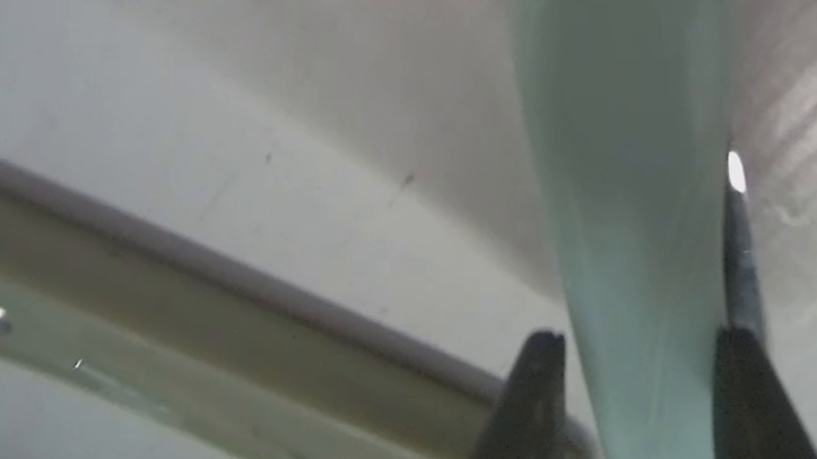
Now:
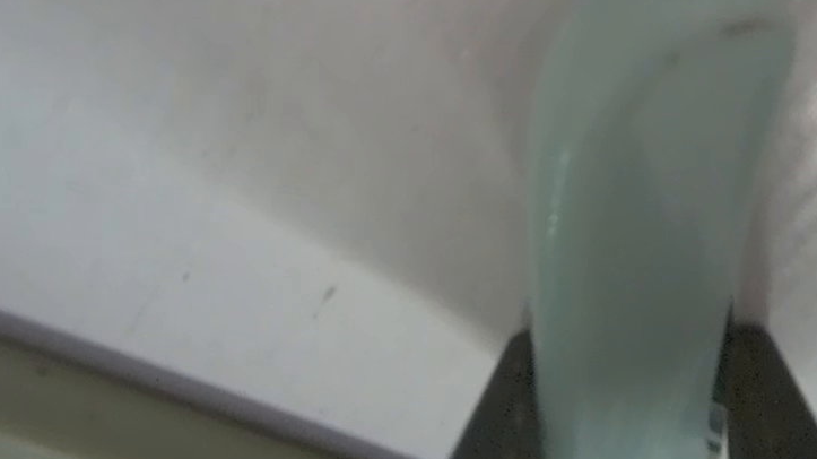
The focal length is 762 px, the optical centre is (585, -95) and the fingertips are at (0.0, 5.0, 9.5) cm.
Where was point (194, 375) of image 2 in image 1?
[261, 268]
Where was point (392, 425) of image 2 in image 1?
[450, 328]
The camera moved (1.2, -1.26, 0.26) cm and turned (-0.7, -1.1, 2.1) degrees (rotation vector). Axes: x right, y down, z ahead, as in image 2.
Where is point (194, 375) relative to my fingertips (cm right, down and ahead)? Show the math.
Match in image 1: (261, 268)
Lens distortion: small
Without the rotation = (261, 268) rotated by (0.7, 1.1, -2.1) degrees = (293, 265)
Disparity in y = 265 - 375 = -110 px
Pixels from centre = 265 - (-95) = 360 px
Depth = (focal length * move down - pixels from centre * move ahead) / disparity = (762 * (-1.26) - 360 * 0.26) / (-110) = (-960.12 - 93.6) / (-110) = -1053.72 / (-110) = 9.6 cm
Right of the camera: about -5.0 cm
Down from the camera: about 5.5 cm
From the fingertips = (right, down, depth) - fingertips = (-5.0, 5.5, 9.6) - (0.0, 5.0, 9.5) = (-5.0, 0.5, 0.1) cm
Between the fingers? maybe
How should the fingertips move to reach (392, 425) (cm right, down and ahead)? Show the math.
Match in image 1: (450, 328)
Lens distortion: small
Without the rotation = (450, 328) rotated by (0.7, 1.1, -2.1) degrees = (481, 319)
Disparity in y = 319 - 425 = -106 px
Pixels from centre = 319 - (-95) = 414 px
Depth = (focal length * move down - pixels from centre * move ahead) / disparity = (762 * (-1.26) - 414 * 0.26) / (-106) = (-960.12 - 107.64) / (-106) = -1067.76 / (-106) = 10.1 cm
Right of the camera: about -2.6 cm
Down from the camera: about 6.5 cm
From the fingertips = (right, down, depth) - fingertips = (-2.6, 6.5, 10.1) - (0.0, 5.0, 9.5) = (-2.6, 1.5, 0.6) cm
Between the fingers? maybe
